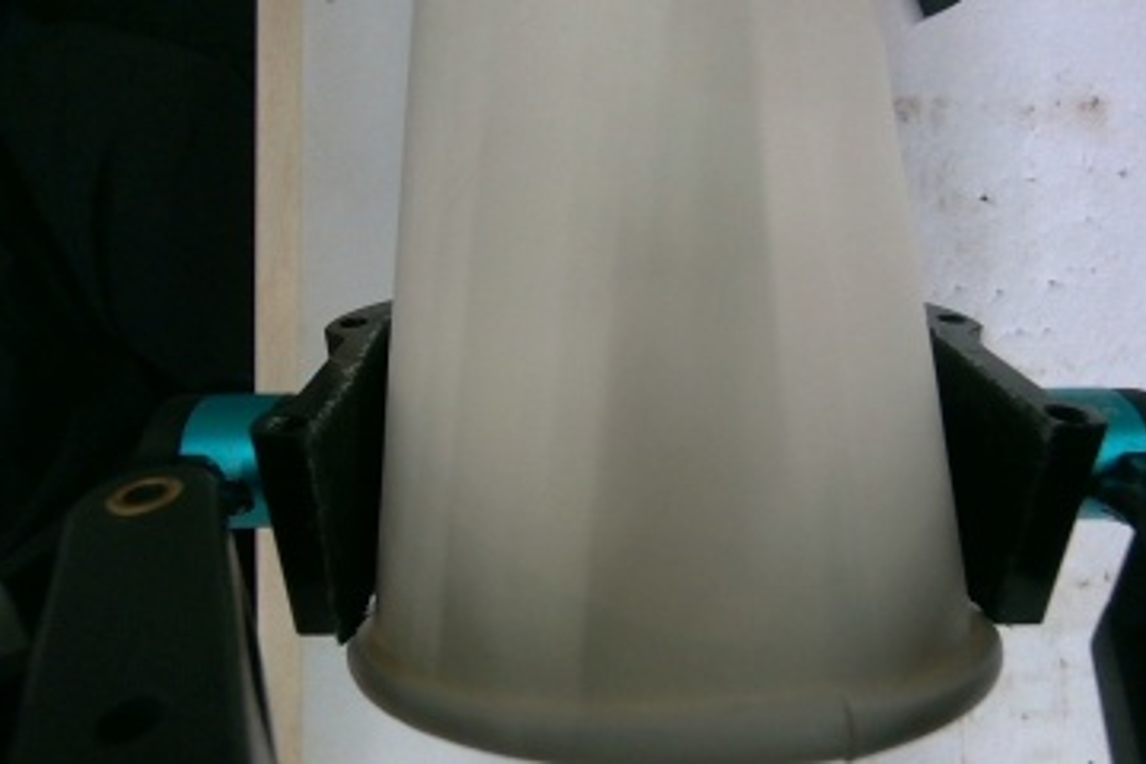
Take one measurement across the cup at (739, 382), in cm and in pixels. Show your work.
True size: about 6.3 cm
Edges: (389, 382), (934, 382)
Apparent size = 934 - 389 = 545 px
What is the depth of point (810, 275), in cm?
7.2
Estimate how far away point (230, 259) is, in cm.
31.0
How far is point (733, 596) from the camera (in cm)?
6.4
